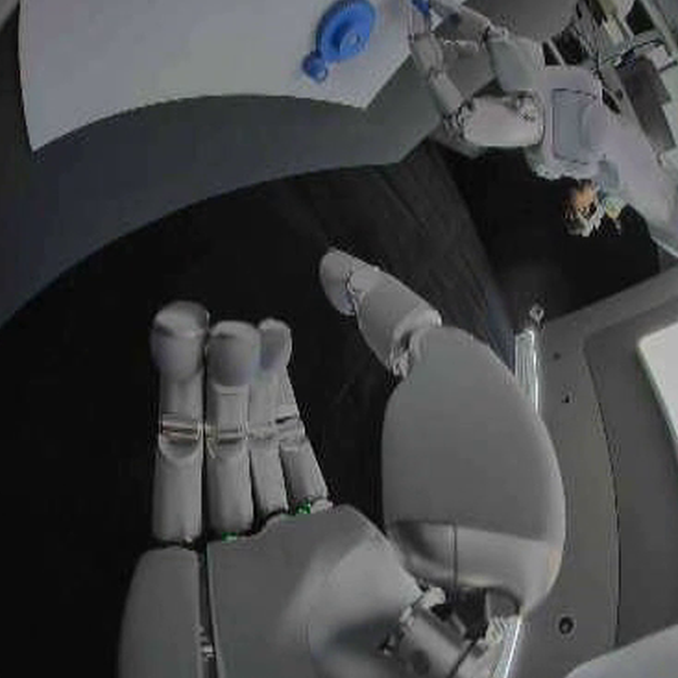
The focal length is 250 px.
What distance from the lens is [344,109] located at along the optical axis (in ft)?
0.99

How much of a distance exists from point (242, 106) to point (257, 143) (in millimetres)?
64

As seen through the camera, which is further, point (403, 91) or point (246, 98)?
point (403, 91)

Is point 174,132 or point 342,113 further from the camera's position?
point 342,113

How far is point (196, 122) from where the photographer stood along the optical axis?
0.546 feet

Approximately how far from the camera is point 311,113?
268 mm

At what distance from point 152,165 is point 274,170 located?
0.648 feet

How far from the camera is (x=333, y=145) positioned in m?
0.38

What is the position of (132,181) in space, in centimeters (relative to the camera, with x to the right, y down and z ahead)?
(-18.1, -11.6, 15.8)

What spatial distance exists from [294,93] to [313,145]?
0.13 meters

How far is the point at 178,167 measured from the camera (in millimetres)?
192

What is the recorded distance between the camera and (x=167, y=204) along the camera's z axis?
0.715ft

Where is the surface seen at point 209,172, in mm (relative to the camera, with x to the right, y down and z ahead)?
(-144, -153, 236)

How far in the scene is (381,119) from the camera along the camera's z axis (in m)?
0.39

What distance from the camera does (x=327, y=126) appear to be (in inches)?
12.50

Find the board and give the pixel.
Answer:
(156,17)

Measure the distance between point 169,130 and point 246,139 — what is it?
0.10 metres
